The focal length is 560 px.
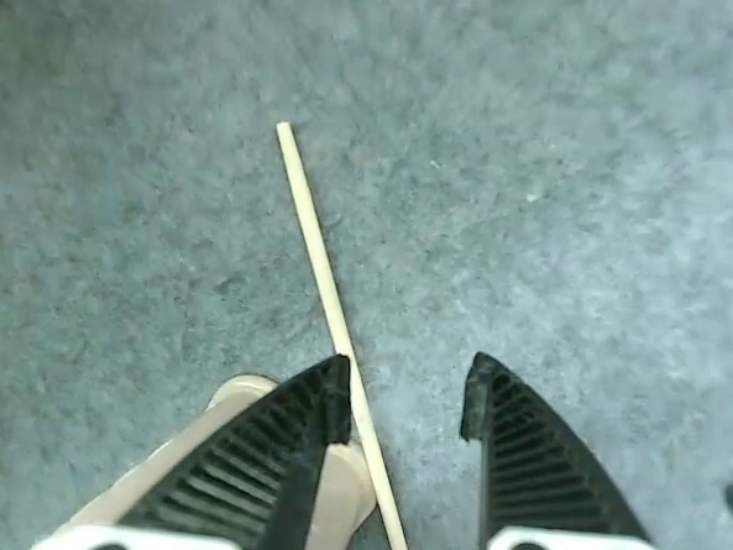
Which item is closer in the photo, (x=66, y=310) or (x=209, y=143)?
(x=209, y=143)

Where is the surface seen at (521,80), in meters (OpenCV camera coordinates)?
(0.046, -0.058, 0.163)

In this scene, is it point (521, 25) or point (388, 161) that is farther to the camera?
point (388, 161)

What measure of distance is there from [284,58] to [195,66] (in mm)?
33

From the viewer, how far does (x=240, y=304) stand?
20.9 centimetres

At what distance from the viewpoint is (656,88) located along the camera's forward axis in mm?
153

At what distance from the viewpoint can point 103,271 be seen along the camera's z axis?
0.735 feet

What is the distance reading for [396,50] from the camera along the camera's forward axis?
0.173 meters

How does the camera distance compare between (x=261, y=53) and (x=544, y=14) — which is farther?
(x=261, y=53)

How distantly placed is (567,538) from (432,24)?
0.476 feet

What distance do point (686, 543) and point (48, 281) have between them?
0.254m

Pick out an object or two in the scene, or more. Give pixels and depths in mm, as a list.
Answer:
- chopstick [328,305]: 194 mm

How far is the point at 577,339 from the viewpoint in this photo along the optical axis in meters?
0.174

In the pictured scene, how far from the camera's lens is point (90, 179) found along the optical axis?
21.7 centimetres

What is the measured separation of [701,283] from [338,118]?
4.80 inches

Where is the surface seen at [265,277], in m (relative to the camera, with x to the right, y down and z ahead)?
(-0.037, 0.001, 0.203)

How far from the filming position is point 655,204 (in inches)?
6.26

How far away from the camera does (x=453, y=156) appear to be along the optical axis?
0.570 ft
